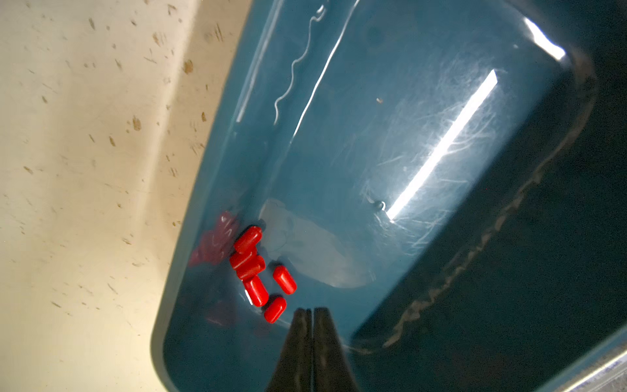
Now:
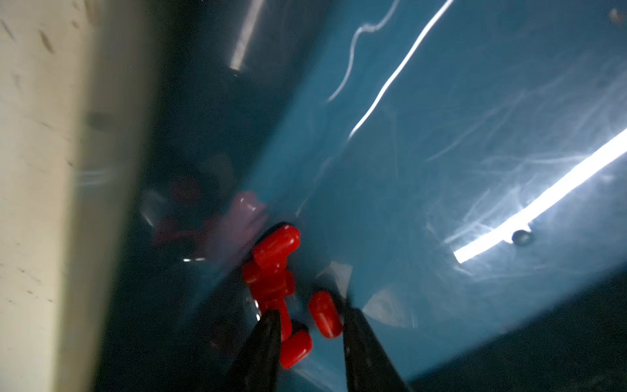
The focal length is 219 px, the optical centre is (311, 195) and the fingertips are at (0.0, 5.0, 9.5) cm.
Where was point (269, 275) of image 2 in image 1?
[247, 260]
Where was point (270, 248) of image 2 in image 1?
[244, 242]
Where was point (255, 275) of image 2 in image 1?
[238, 262]
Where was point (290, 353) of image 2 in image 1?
[272, 312]
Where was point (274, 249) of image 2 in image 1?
[246, 242]
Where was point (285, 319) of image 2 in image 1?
[261, 288]
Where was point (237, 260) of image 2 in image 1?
[226, 252]
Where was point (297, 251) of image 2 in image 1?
[261, 240]
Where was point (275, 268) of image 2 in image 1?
[250, 254]
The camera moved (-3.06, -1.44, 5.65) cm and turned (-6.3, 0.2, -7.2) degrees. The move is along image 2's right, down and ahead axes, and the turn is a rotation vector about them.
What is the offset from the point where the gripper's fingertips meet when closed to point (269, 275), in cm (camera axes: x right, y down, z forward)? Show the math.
Same point in image 1: (247, 260)
Lens distortion: small
Corrected for the turn = (247, 260) rotated by (6.3, -0.2, 7.2) degrees = (242, 226)
Disparity in y = 226 - 275 = -49 px
Pixels from centre = 226 - 195 = 31 px
Depth = (focal length * move down - pixels from centre * move ahead) / disparity = (219 * (-1.44) - 31 * 5.65) / (-49) = (-315.36 - 175.15) / (-49) = -490.51 / (-49) = 10.0 cm
Right of the camera ~ -1.9 cm
Down from the camera ~ 3.4 cm
Offset = (right, down, depth) - fingertips = (-1.9, 3.4, 10.0) - (0.0, 5.0, 9.5) = (-1.9, -1.6, 0.5) cm
Between the fingers? maybe
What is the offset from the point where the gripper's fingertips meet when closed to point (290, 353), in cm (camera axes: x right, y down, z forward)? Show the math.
Same point in image 1: (272, 312)
Lens distortion: small
Corrected for the turn = (272, 312) rotated by (6.3, -0.2, 7.2) degrees = (261, 277)
Disparity in y = 277 - 353 = -76 px
Pixels from centre = 277 - 195 = 82 px
Depth = (focal length * move down - pixels from centre * move ahead) / disparity = (219 * (-1.44) - 82 * 5.65) / (-76) = (-315.36 - 463.3) / (-76) = -778.66 / (-76) = 10.2 cm
Right of the camera ~ -1.0 cm
Down from the camera ~ 6.9 cm
Offset = (right, down, depth) - fingertips = (-1.0, 6.9, 10.2) - (0.0, 5.0, 9.5) = (-1.0, 1.9, 0.7) cm
Between the fingers? no
